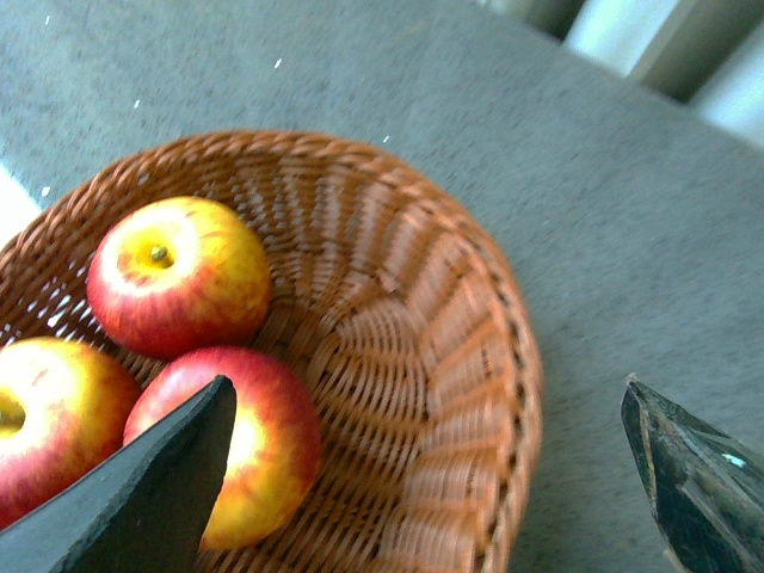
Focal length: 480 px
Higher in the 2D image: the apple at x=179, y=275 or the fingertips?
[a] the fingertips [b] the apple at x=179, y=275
[b] the apple at x=179, y=275
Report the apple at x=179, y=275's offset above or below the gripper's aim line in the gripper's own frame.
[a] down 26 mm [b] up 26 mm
[a] down 26 mm
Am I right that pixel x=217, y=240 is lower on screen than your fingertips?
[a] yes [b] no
[b] no
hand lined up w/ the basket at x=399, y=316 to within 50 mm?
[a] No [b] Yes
[a] No
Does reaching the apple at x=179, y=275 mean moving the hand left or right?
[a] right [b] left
[b] left
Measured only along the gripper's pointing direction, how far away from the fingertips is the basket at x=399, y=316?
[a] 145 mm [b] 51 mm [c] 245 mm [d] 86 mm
[a] 145 mm
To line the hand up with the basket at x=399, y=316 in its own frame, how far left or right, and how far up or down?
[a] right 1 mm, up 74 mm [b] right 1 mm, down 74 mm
[b] right 1 mm, down 74 mm
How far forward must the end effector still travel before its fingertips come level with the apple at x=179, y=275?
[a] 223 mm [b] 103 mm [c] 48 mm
[b] 103 mm
